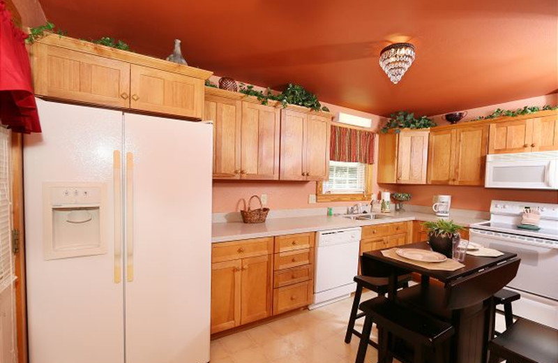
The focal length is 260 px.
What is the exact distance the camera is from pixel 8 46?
104cm

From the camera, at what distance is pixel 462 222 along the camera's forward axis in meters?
3.41

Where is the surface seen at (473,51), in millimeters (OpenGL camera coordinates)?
(1591, 1065, -2094)

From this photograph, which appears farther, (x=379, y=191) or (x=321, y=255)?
(x=379, y=191)

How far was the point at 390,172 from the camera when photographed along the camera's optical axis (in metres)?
4.05

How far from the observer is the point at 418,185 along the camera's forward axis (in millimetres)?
4367

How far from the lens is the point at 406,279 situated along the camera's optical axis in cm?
216

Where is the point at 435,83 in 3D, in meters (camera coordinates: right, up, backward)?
(1.72, 1.08, -2.81)

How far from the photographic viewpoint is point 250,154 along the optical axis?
2611 mm

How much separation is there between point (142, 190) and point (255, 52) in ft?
4.78

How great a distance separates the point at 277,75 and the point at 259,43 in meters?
0.60

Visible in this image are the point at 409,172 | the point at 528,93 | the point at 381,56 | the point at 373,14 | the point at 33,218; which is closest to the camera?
the point at 33,218

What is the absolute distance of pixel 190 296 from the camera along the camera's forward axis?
1.83 metres

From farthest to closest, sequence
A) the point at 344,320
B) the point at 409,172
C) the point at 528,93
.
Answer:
the point at 409,172, the point at 528,93, the point at 344,320

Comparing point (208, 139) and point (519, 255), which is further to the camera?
point (519, 255)

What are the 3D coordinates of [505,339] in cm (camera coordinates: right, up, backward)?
(124, -87, -140)

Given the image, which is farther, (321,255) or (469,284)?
(321,255)

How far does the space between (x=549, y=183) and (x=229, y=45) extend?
3625 millimetres

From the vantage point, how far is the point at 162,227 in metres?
1.70

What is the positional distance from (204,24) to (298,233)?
194 cm

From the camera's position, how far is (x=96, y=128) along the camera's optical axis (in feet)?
4.93

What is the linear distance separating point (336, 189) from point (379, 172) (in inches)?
36.9

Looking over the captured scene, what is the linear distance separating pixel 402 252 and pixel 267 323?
5.01 ft
